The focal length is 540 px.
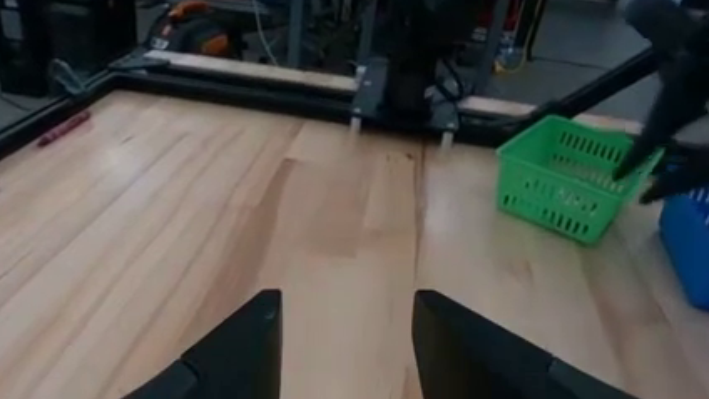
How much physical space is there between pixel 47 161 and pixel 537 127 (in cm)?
48.1

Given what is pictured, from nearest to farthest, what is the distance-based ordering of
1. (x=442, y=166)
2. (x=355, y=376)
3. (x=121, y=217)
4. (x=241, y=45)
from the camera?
1. (x=355, y=376)
2. (x=121, y=217)
3. (x=442, y=166)
4. (x=241, y=45)

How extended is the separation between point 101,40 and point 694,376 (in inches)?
115.38

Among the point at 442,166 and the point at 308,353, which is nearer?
the point at 308,353

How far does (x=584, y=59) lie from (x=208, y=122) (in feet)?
14.535

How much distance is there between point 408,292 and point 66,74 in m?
0.480

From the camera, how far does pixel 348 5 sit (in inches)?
134.07

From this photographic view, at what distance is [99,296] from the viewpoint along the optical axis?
0.341 meters

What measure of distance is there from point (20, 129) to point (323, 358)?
1.301 feet

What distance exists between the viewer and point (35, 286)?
1.115ft

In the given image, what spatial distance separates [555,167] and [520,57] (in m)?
3.524

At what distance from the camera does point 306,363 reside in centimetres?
31.8

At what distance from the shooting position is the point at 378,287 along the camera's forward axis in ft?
1.282

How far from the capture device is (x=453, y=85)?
27.51 inches

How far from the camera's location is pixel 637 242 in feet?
1.638

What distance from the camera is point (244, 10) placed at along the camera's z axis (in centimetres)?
311.4

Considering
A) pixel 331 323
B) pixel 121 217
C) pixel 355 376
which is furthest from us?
pixel 121 217

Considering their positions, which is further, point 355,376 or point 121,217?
point 121,217

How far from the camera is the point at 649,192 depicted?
0.392 meters

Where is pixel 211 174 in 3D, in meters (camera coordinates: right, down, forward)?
(-0.137, -0.024, 0.509)

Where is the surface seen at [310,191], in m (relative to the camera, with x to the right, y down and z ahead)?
(-0.042, -0.007, 0.504)

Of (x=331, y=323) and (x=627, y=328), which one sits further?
(x=627, y=328)

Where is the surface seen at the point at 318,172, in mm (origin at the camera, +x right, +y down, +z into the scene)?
(-37, -26, 541)
